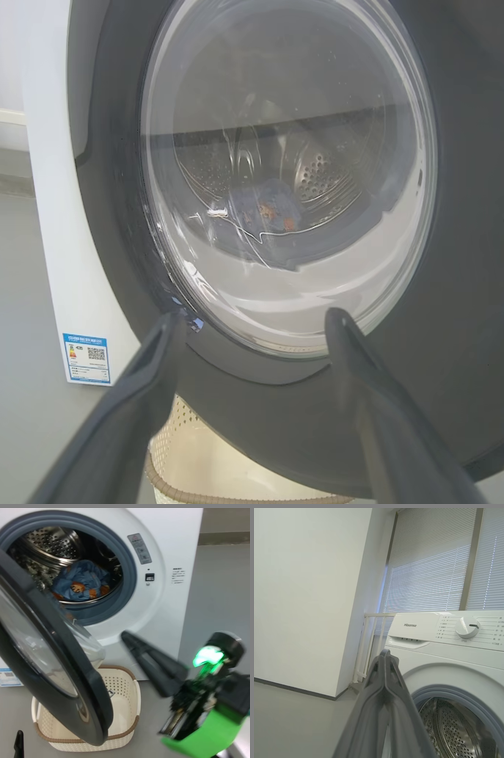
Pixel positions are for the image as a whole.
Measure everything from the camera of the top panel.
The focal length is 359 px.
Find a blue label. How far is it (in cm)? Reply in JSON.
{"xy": [88, 358], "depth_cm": 55.5}
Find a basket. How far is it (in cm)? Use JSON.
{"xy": [207, 484], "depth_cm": 50.7}
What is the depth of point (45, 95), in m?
0.380
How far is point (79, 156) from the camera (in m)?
0.375
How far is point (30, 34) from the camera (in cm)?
35.4
